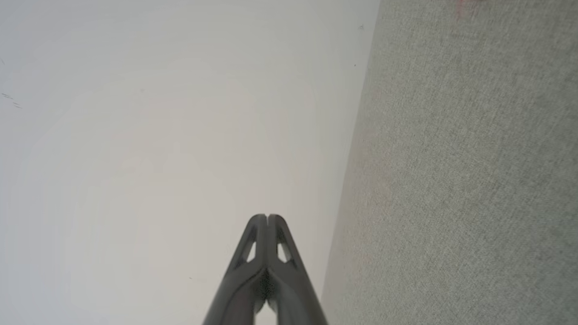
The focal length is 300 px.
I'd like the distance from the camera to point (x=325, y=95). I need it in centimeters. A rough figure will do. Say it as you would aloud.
Fifty-nine centimetres
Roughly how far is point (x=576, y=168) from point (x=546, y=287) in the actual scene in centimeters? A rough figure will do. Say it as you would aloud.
Six centimetres
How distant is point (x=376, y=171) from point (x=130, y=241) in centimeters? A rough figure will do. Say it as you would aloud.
Fifty-seven centimetres
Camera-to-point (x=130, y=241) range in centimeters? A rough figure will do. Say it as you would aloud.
Sixty-three centimetres
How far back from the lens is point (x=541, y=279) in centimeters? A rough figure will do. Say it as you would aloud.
Fourteen centimetres
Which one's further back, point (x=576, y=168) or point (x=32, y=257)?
Point (x=32, y=257)
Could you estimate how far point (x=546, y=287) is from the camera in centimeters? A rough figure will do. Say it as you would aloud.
Fourteen centimetres
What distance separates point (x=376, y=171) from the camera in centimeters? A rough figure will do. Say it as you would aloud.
Thirty-one centimetres
